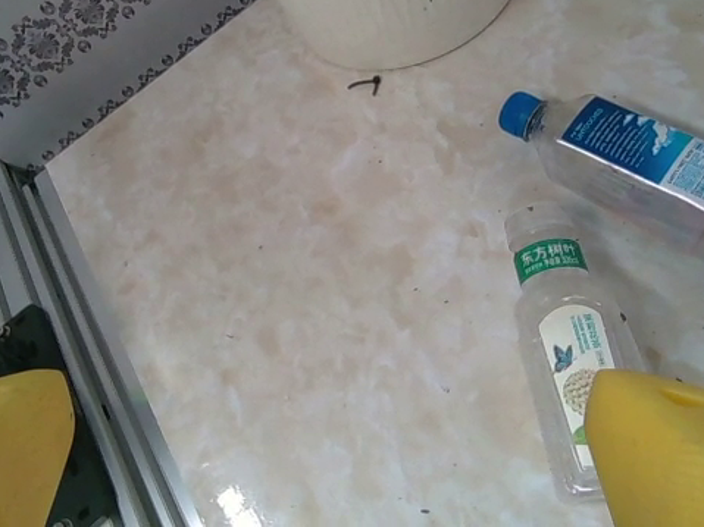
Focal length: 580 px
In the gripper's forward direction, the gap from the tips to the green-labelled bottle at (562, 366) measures 0.15 m.
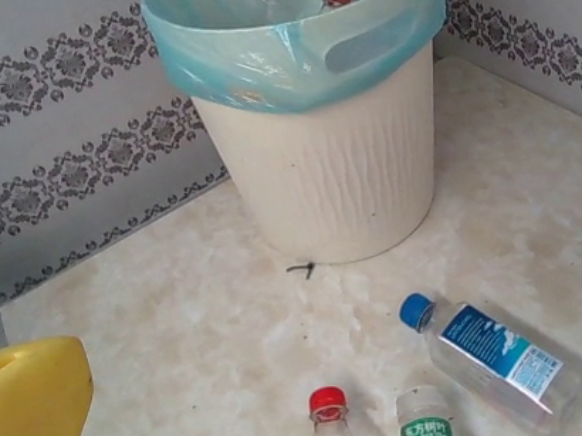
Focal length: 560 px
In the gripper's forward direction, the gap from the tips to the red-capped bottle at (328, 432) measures 0.23 m.
